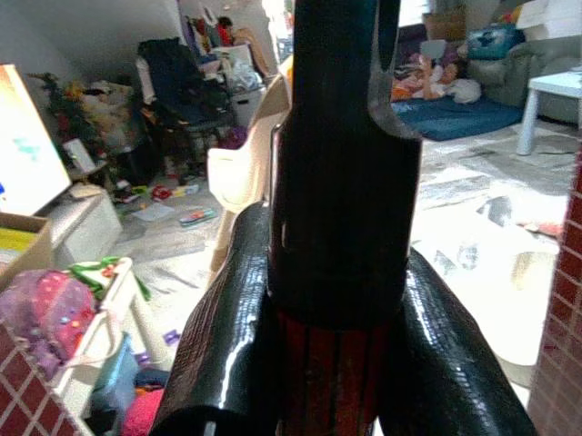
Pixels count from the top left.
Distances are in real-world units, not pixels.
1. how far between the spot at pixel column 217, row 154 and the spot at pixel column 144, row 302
19.0 in
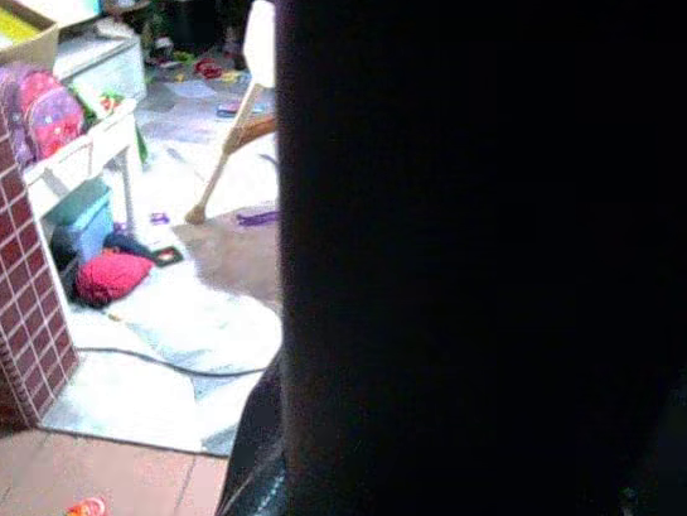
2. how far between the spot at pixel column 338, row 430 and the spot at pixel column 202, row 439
37.7 in
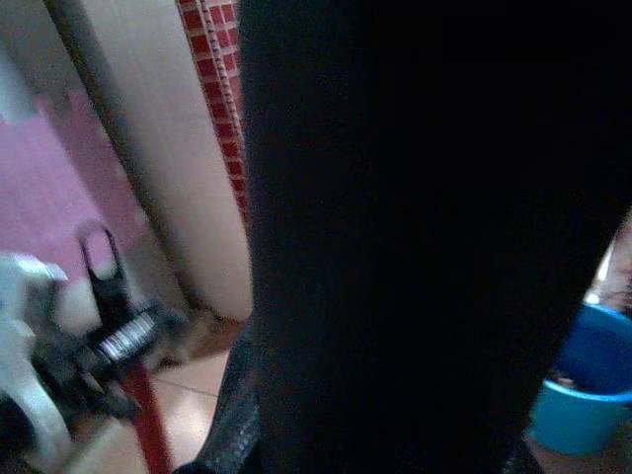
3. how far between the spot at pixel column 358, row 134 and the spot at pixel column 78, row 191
39.2 in
